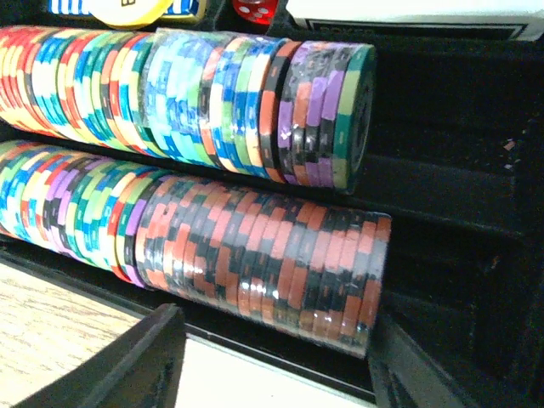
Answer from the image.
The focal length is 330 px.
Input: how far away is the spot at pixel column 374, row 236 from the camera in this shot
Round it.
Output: 8 cm
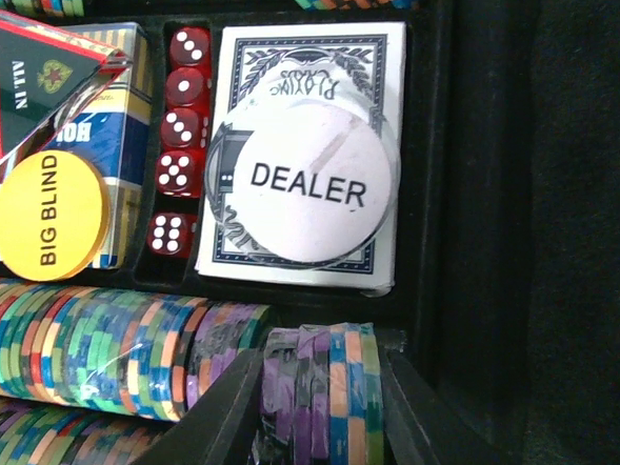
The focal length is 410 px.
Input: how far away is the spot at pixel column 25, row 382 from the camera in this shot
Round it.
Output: 13 cm
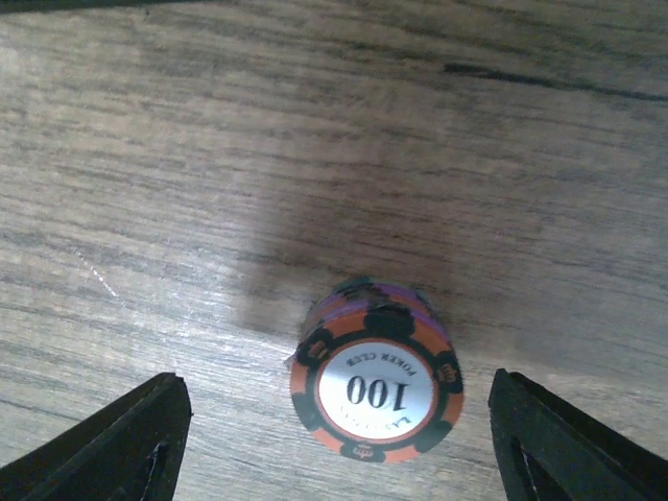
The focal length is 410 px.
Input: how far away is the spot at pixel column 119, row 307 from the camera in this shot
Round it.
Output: 12 cm
